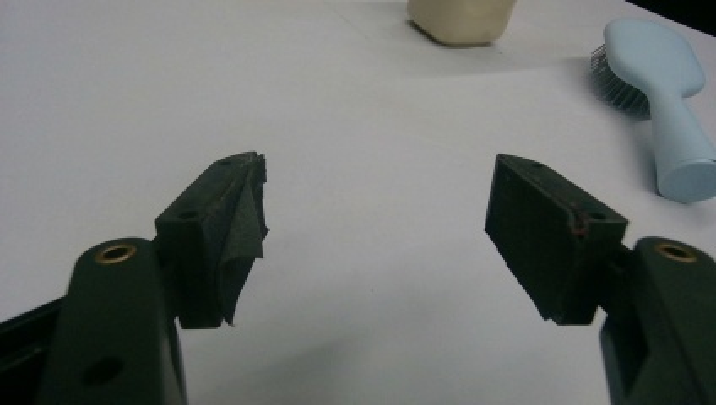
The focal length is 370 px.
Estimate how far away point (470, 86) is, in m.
0.291
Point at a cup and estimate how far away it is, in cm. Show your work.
Position in the image: (460, 19)
Endpoints: (412, 23), (507, 23)
Size in pixels = 507 − 412 = 95 px
Actual size ≈ 8.8 cm
Depth = focal length × actual size ÷ size in pixels = 370 × 8.8 ÷ 95 = 34.3 cm
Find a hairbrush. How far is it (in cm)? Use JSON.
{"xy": [662, 102], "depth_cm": 25.1}
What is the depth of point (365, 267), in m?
0.153
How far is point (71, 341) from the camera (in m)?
0.053
